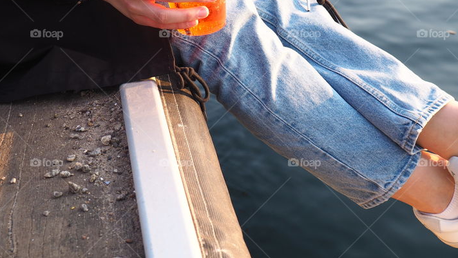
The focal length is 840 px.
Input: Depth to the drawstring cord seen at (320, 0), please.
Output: around 1043 mm
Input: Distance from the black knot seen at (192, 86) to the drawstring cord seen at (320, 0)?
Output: around 211 mm
